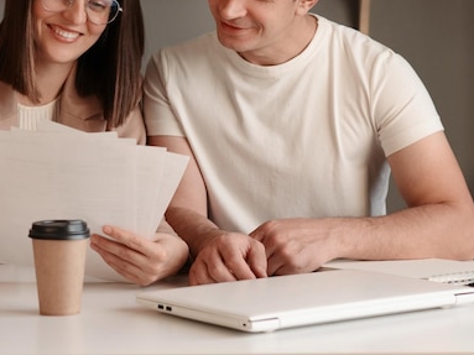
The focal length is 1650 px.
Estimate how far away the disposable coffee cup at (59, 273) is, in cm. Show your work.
Edge pixels: (59, 219), (59, 315)
Real size ≈ 11.7 cm
Size in pixels = 315 − 219 = 96 px
Depth = focal length × real size / size in pixels = 1650 × 11.7 / 96 = 201.1 cm
